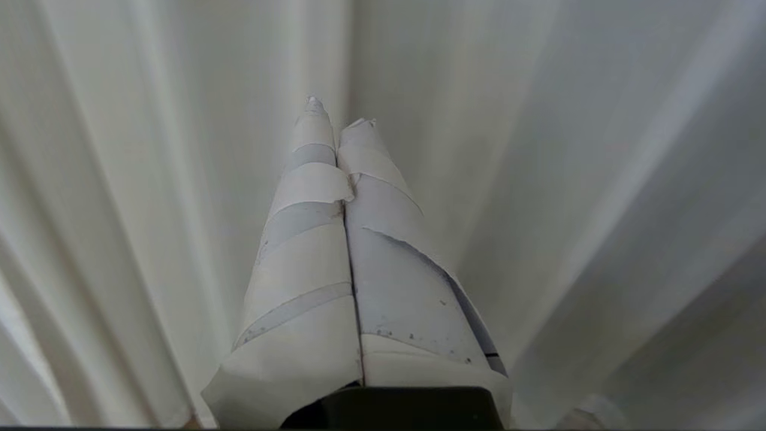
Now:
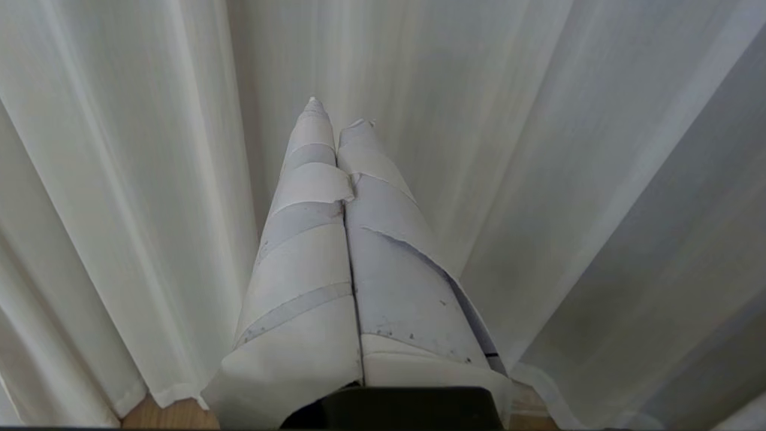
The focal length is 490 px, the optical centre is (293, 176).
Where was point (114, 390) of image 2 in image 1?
[164, 414]
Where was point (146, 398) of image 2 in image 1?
[191, 419]
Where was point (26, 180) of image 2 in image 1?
[98, 201]
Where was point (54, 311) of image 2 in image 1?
[113, 335]
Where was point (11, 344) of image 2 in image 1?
[71, 369]
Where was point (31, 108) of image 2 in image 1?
[113, 127]
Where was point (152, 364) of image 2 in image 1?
[203, 385]
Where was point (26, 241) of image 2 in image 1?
[93, 264]
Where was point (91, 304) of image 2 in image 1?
[149, 326]
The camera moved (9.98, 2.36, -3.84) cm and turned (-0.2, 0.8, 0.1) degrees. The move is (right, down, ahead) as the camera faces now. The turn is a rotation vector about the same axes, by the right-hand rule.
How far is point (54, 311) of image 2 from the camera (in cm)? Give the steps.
Match in image 1: (113, 335)
Lens distortion: small
Corrected for the turn = (113, 335) rotated by (0.2, -0.8, -0.1) degrees = (106, 334)
Disparity in x = 106 − 54 = 52 px
Pixels from centre = 106 − 293 = -187 px
Depth = (focal length × move right − pixels from centre × move ahead) / disparity = (490 × 9.98 − (-187) × (-3.84)) / 52 = (4890.2 − 718.08) / 52 = 4172.12 / 52 = 80.2 cm
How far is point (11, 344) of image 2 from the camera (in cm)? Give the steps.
Match in image 1: (71, 369)
Lens distortion: small
Corrected for the turn = (71, 369) rotated by (0.2, -0.8, -0.1) degrees = (63, 369)
Disparity in x = 63 − 11 = 52 px
Pixels from centre = 63 − 293 = -230 px
Depth = (focal length × move right − pixels from centre × move ahead) / disparity = (490 × 9.98 − (-230) × (-3.84)) / 52 = (4890.2 − 883.2) / 52 = 4007 / 52 = 77.1 cm
